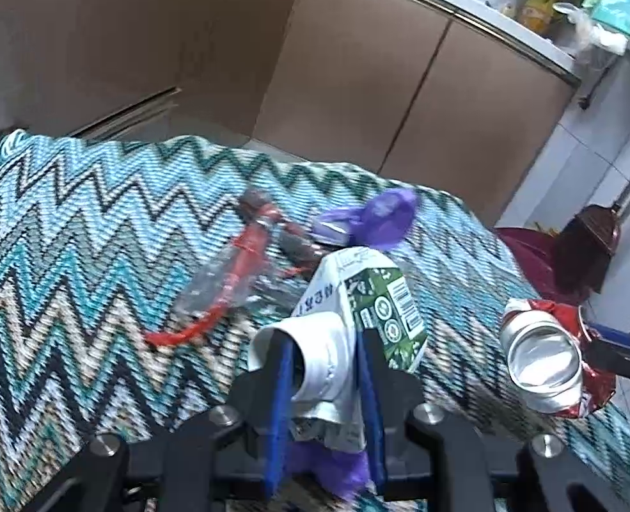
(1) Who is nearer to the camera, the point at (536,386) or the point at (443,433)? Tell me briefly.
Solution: Closer: the point at (443,433)
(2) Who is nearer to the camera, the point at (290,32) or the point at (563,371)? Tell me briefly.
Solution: Closer: the point at (563,371)
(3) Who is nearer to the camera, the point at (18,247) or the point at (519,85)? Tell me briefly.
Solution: Closer: the point at (18,247)
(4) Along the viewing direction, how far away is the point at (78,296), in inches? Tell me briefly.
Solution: Looks like 8.7 inches.
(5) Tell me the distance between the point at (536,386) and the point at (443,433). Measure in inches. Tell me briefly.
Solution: I'd say 6.2 inches.
